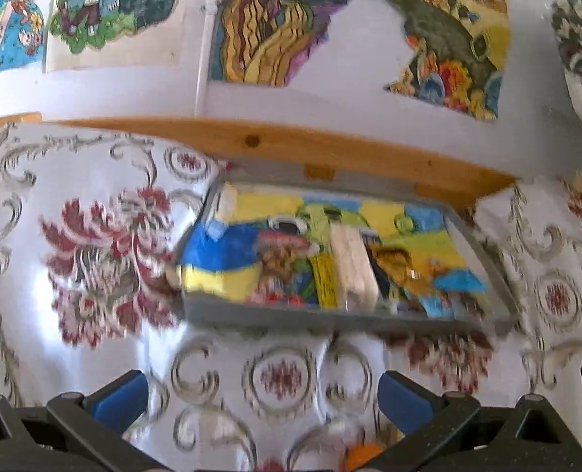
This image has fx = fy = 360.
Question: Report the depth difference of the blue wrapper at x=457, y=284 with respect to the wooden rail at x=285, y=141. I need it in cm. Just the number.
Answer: -16.7

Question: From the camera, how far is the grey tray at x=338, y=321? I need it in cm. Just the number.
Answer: 31.4

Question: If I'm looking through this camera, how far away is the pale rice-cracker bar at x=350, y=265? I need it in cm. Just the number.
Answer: 33.9

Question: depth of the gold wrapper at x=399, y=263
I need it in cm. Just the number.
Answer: 38.5

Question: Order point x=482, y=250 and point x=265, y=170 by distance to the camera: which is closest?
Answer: point x=482, y=250

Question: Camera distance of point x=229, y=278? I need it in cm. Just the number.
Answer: 36.6

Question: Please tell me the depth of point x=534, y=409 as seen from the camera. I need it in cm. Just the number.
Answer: 7.2

